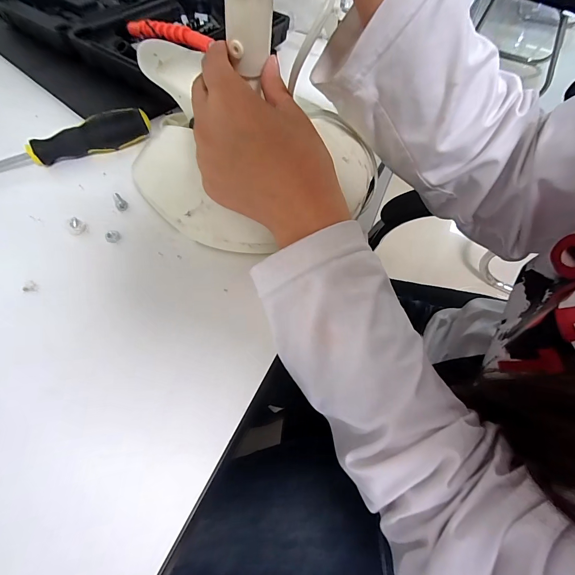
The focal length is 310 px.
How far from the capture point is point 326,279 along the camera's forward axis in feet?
0.586

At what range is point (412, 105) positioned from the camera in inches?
8.91

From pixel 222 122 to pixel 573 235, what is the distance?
26.2cm

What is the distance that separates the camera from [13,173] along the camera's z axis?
286 millimetres

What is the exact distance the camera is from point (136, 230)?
261 millimetres

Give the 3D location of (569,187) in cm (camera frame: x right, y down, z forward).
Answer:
(19.0, -6.7, 21.0)

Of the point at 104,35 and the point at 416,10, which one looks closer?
the point at 416,10

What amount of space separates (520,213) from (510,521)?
0.212 metres

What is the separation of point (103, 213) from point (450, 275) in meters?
1.185

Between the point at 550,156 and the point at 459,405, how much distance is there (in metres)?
0.174

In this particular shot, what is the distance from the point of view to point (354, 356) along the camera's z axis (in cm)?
17.9

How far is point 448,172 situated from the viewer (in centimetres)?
25.2

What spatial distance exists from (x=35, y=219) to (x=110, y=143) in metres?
0.096

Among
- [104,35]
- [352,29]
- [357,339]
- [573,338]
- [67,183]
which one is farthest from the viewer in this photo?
[104,35]

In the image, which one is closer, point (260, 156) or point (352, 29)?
point (260, 156)

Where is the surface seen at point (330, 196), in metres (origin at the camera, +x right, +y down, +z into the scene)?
(0.025, -0.054, 0.183)

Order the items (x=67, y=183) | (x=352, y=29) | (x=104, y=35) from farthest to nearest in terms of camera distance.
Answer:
1. (x=104, y=35)
2. (x=67, y=183)
3. (x=352, y=29)

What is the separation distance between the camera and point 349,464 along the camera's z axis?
0.186 metres

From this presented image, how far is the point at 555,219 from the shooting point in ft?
0.804

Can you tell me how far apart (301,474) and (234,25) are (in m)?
0.407

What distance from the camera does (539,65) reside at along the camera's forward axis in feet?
5.834

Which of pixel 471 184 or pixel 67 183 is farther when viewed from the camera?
pixel 67 183

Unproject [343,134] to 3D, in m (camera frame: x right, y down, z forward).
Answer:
(0.048, -0.132, 0.269)
